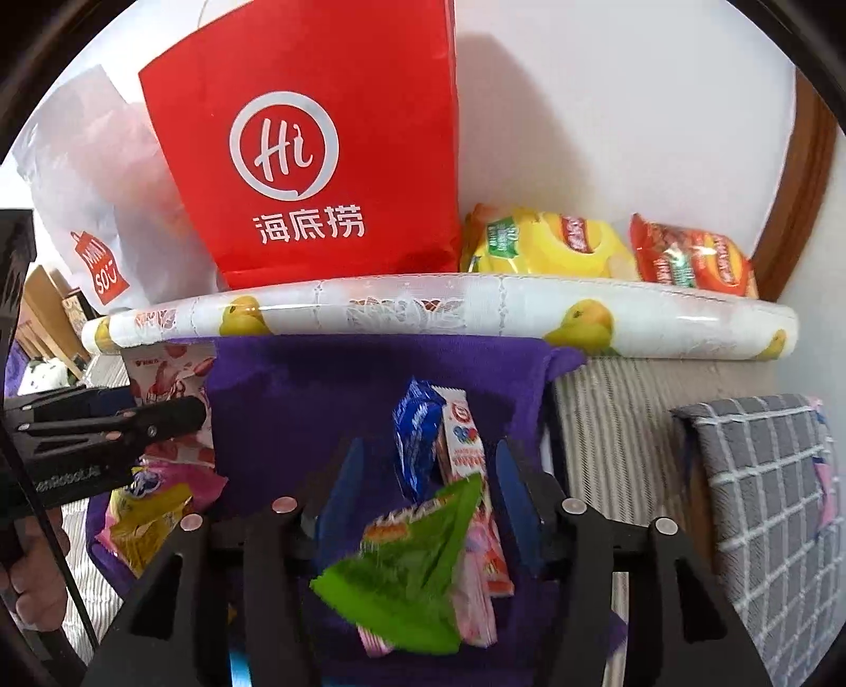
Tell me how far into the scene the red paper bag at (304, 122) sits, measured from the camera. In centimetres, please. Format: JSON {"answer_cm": 15.1}
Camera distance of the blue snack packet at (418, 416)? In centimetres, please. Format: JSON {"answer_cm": 15.6}
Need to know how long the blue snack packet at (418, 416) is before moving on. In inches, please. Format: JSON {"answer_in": 2.4}
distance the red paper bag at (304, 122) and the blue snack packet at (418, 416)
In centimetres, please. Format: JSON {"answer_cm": 18.8}
